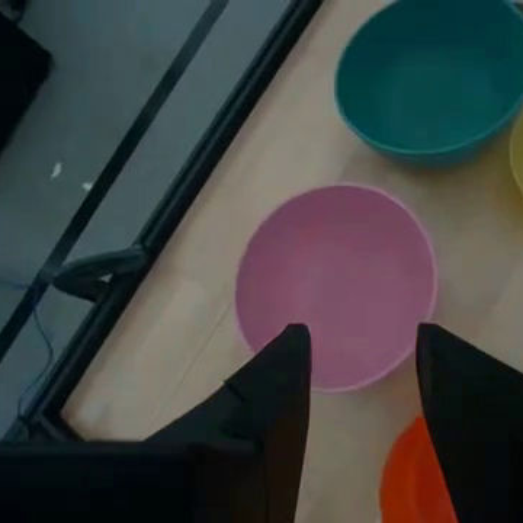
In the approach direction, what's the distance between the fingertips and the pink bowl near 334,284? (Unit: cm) 26.2 cm.
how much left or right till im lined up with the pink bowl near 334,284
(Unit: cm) 0.4 cm to the left.
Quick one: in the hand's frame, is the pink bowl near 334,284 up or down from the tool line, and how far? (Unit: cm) 9.0 cm down.
